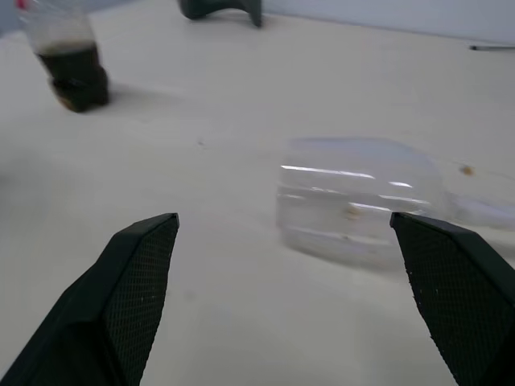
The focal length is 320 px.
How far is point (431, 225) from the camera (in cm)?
8.3
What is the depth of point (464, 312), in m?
0.068
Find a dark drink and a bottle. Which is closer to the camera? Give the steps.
Dark drink: at (77, 74), depth ≈ 32.8 cm
Bottle: at (56, 24), depth ≈ 29.5 cm
Compare the depths: 29.5 < 32.8
Closer: bottle
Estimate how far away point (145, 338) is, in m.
0.072
